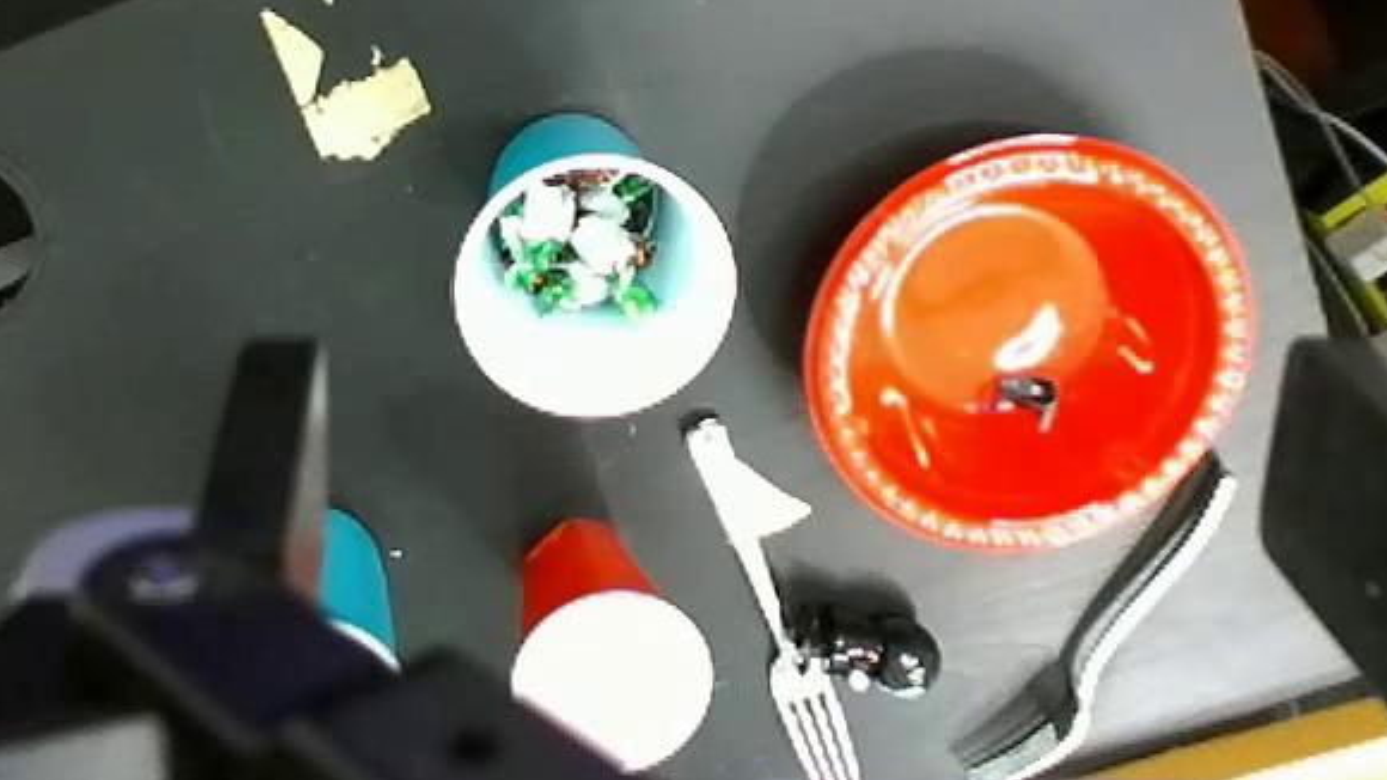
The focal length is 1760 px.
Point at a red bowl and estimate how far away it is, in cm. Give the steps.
Location: (1036, 295)
Opposite edges: (871, 501), (1187, 185)
Apparent size = √((1187 − 871)² + (501 − 185)²) = 447 px
Physical size ≈ 17.9 cm
Distance from the camera = focal length × physical size ÷ apparent size = 1760 × 17.9 ÷ 447 = 70.5 cm
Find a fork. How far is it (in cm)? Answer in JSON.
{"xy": [761, 510], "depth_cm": 77.4}
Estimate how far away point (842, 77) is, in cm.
71.9
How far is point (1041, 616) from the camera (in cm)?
80.4
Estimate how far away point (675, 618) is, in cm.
67.3
